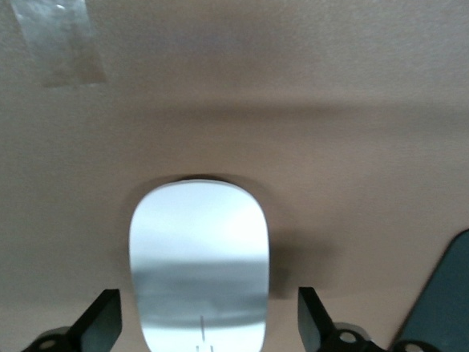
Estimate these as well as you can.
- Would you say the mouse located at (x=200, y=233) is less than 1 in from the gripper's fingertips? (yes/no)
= no
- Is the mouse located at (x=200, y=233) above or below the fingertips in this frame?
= above
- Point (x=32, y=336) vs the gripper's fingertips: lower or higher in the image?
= lower
